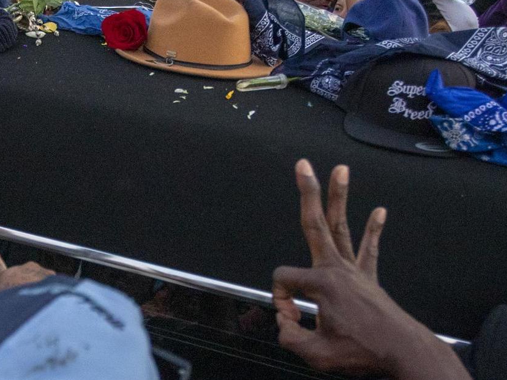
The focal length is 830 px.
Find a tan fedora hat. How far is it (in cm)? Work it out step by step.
Position in the image: (199, 37)
Opposite edges: (117, 49), (270, 67)
Size in pixels = sqrt((270 - 117)^2 + (67 - 49)^2) = 154 px
Real size ≈ 26.8 cm
Depth = focal length * real size / size in pixels = 830 * 26.8 / 154 = 144.4 cm
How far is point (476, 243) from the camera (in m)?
1.153
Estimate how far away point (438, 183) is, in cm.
117.5
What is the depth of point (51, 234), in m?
1.324
